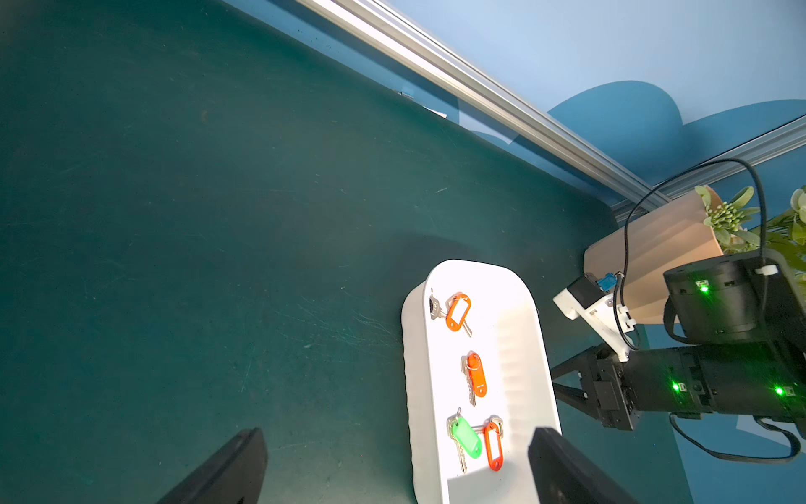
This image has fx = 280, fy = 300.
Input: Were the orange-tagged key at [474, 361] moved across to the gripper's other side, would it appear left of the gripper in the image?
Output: yes
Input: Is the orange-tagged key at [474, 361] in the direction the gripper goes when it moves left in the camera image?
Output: no
